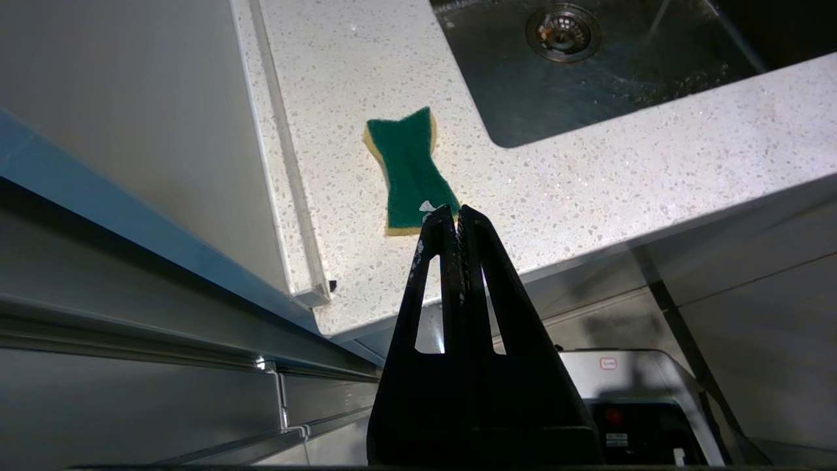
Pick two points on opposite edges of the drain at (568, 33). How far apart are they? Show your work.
Physical size: about 11.7 cm
Edge pixels: (526, 33), (600, 33)
Apparent size = 600 - 526 = 74 px
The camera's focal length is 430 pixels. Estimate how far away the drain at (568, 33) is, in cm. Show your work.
Depth = focal length * physical size / apparent size = 430 * 11.7 / 74 = 68.0 cm
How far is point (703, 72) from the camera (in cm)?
62.8
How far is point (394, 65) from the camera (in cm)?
37.5
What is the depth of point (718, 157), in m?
0.327
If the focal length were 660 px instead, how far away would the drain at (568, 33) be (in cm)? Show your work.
Depth = focal length * physical size / apparent size = 660 * 11.7 / 74 = 104.4 cm
